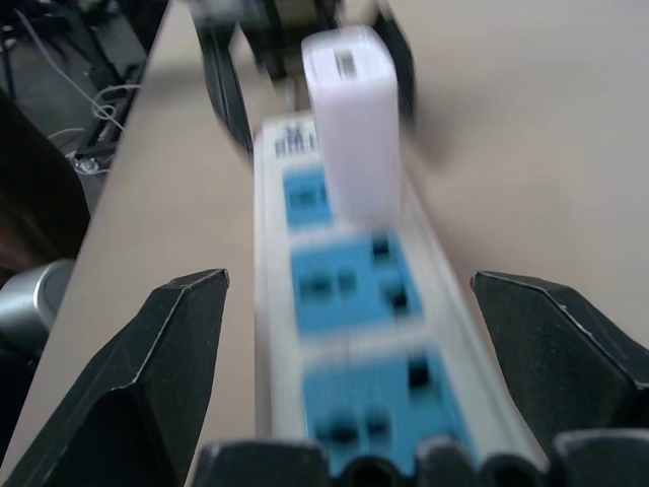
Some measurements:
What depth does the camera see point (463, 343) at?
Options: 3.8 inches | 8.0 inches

3.8 inches

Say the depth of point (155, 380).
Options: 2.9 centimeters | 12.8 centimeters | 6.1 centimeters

6.1 centimeters

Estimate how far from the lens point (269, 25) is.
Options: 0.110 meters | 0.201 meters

0.201 meters

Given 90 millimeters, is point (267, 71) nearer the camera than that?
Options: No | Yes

No

